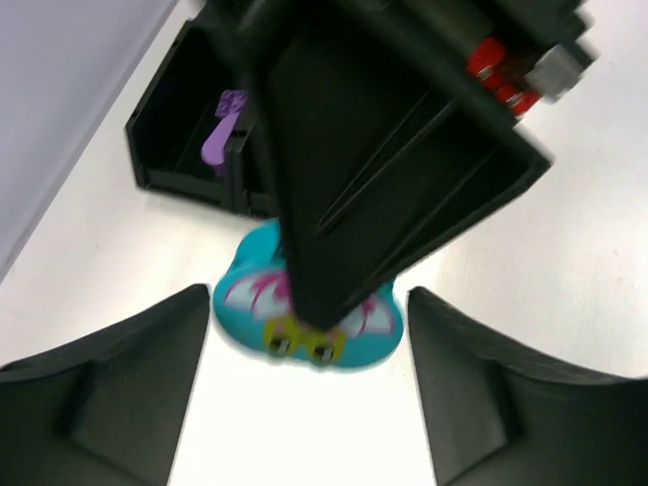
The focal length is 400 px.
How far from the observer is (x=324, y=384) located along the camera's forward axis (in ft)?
1.077

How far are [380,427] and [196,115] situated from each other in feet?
1.231

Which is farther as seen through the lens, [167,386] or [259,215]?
[259,215]

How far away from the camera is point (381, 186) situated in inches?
3.74

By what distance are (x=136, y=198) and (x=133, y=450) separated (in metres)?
0.394

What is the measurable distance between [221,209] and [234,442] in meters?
0.207

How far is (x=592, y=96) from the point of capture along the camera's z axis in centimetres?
38.7

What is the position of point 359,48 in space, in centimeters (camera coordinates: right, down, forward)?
(0.8, -4.0, 7.9)

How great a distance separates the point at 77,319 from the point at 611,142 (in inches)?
21.36

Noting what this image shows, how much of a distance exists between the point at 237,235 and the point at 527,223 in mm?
271

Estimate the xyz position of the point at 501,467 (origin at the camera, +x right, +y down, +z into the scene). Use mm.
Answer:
(34, 41, 73)

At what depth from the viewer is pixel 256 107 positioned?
84 millimetres

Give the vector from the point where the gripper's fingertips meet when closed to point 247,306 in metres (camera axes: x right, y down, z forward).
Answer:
(-0.018, 0.002, -0.022)

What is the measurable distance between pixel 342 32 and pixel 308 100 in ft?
0.049

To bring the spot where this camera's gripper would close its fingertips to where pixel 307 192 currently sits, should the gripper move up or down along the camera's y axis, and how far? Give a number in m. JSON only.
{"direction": "up", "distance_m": 0.031}

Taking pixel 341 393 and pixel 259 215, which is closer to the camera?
pixel 341 393

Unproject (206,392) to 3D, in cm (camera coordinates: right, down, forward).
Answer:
(-9.9, 12.4, 34.2)

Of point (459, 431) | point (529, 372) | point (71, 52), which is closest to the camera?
point (529, 372)

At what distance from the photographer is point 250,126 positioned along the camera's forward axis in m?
0.343

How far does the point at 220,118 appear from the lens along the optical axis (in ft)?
1.430

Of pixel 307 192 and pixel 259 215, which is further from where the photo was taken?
pixel 259 215

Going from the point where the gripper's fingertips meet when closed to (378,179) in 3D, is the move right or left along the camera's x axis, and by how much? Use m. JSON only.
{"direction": "right", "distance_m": 0.019}

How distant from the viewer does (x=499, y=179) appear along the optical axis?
3.56 inches

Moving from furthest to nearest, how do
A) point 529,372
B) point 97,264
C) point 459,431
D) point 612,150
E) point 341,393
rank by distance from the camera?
point 97,264
point 612,150
point 341,393
point 459,431
point 529,372

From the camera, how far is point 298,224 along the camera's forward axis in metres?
0.101

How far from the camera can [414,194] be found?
96mm

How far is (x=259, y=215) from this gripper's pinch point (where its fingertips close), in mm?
228
